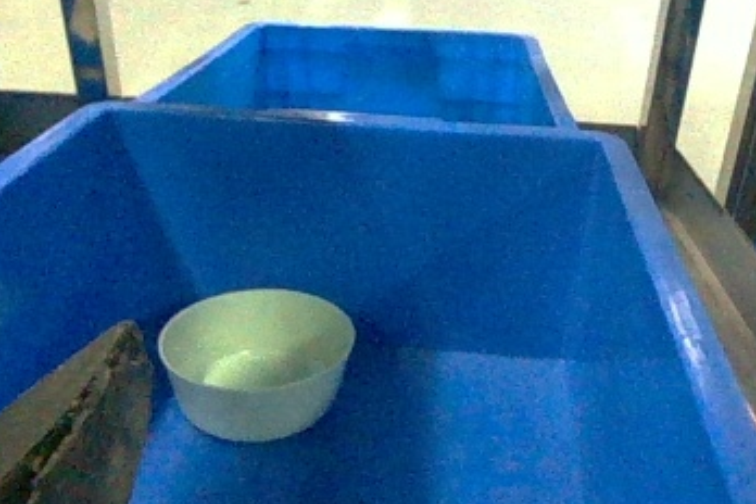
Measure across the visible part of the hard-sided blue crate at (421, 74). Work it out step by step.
Physical span ≈ 32.5 cm
Opposite edges: (191, 64), (551, 81)
Apparent span = √((551 - 191)² + (81 - 64)²) = 360 px
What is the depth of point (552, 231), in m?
0.584
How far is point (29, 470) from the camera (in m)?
0.075
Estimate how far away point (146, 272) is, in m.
0.608
